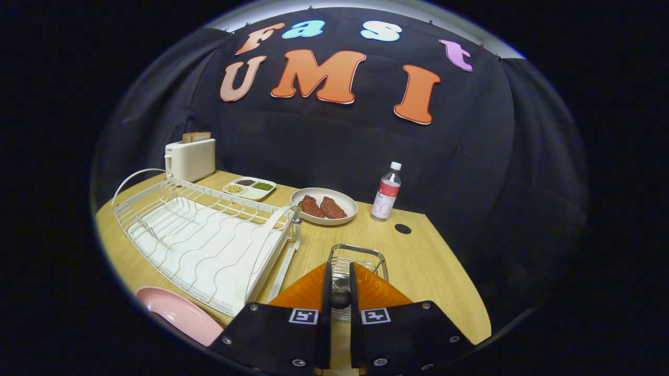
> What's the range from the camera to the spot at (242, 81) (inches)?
21.0
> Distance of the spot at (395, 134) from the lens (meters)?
0.557
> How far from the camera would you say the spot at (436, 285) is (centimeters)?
25.0
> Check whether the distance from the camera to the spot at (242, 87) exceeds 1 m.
no
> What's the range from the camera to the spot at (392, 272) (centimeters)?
28.4
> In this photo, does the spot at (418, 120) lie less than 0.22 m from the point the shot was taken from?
no
